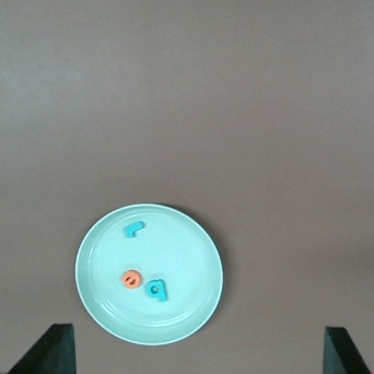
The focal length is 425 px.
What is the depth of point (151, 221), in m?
0.571
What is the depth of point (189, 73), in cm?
54.8
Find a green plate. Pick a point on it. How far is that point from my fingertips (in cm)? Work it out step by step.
Where the fingertips would meet: at (203, 336), depth ≈ 16.4 cm
Green plate: at (185, 252), depth ≈ 57.7 cm
Forward = object depth − fingertip depth = 57.7 − 16.4 = 41.3 cm
Right of the fingertips ≈ -5.2 cm
Down from the fingertips ≈ 3.5 cm
Straight-line distance = √(forward² + right² + down²) = √(41.3² + (-5.2)² + 3.5²) = 41.8 cm
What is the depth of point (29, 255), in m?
0.590
